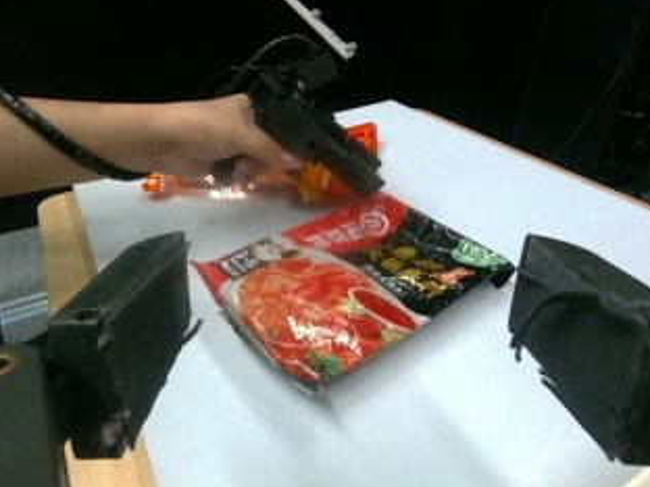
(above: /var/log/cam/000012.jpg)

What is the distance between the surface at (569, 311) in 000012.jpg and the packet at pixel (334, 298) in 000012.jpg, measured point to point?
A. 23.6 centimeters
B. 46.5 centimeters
A
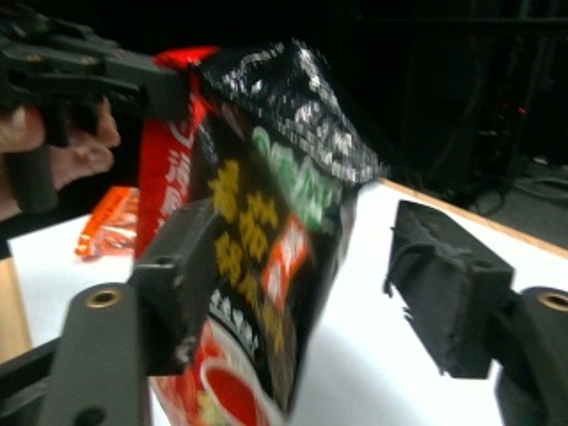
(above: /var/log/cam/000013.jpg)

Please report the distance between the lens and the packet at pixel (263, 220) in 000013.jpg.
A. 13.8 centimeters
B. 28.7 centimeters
A
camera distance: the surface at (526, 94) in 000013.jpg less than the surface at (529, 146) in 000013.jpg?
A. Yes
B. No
A
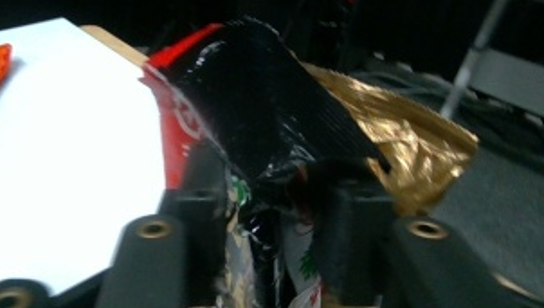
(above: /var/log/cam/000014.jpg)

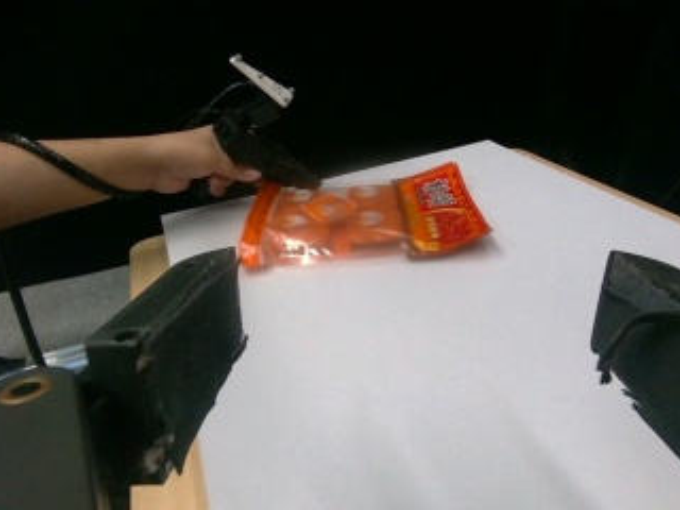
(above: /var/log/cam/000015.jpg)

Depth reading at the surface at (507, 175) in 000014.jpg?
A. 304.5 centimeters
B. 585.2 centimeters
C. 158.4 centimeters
C
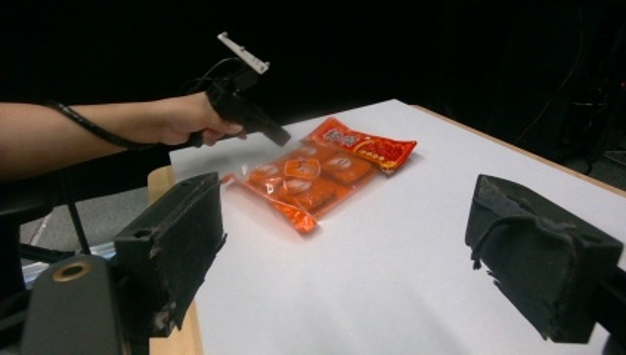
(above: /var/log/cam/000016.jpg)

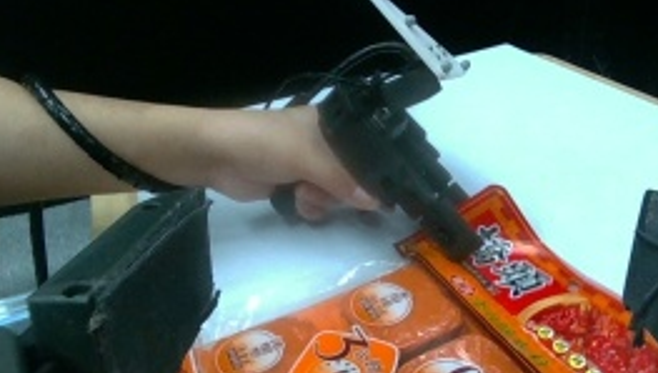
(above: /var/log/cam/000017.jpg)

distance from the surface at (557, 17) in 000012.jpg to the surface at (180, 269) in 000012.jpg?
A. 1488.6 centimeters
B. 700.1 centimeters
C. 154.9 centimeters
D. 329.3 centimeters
C
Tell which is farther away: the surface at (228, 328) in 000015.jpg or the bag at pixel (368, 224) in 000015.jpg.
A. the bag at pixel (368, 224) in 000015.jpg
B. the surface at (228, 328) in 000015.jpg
A
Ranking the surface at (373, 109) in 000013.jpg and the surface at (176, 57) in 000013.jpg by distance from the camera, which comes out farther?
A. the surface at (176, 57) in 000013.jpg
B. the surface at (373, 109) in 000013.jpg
B
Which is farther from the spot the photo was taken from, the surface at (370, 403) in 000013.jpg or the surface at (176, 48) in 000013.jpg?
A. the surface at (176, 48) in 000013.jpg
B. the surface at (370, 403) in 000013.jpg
A
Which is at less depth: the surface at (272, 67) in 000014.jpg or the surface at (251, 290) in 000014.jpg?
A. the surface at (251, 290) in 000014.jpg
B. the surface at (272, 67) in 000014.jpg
A
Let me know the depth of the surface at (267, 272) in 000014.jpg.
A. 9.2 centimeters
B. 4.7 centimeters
A
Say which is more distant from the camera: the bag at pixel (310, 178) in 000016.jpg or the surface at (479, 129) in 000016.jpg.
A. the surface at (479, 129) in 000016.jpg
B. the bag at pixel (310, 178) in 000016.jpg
A
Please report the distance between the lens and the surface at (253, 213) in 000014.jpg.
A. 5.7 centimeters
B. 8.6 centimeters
B
